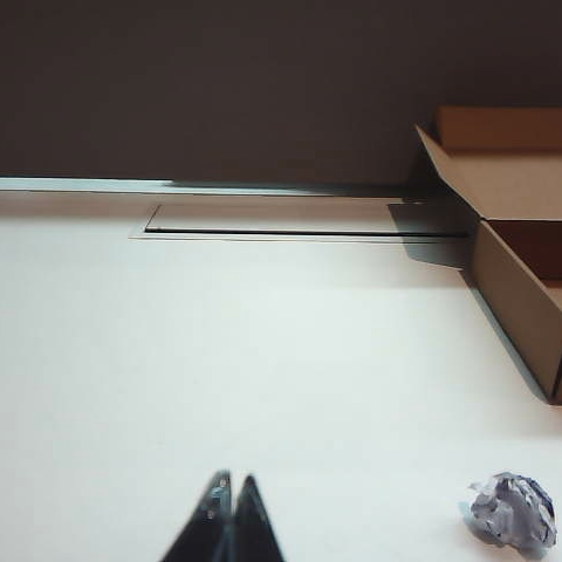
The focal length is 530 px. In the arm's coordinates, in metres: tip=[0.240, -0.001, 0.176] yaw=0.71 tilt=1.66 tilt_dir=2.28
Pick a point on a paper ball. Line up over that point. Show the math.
Paper ball: pixel (508, 509)
Spot straight below the gripper: below the picture
Offset right in the picture: about 0.115 m
Offset up in the picture: about 0.121 m
Picture right, in the arm's axes = (cos(yaw), sin(yaw)) = (cos(0.71), sin(0.71)) = (0.758, 0.652)
Picture up, in the arm's axes = (-sin(yaw), cos(yaw)) = (-0.652, 0.758)
Move = offset right * picture right + offset up * picture up = 0.115 * (0.758, 0.652) + 0.121 * (-0.652, 0.758) = (0.008, 0.167) m
Target = tip + move = (0.240, -0.001) + (0.008, 0.167) = (0.248, 0.166) m
Length of the move = sqrt(0.008^2 + 0.167^2) = 0.167 m
Lined up to begin with (within 0.02 m)? 0.167 >= 0.02, so no
